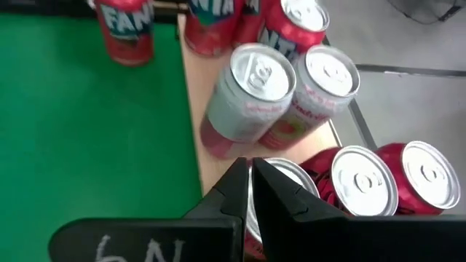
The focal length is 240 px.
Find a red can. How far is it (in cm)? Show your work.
Location: (128, 29)
Edge pixels: (103, 33), (151, 33)
Size in the image = 151 - 103 = 48 px
Actual size ≈ 5.8 cm
Distance from the camera = focal length * actual size / size in the image = 240 * 5.8 / 48 = 29.0 cm
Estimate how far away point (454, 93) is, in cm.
206.7
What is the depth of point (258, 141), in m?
0.29
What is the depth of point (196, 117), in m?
0.29
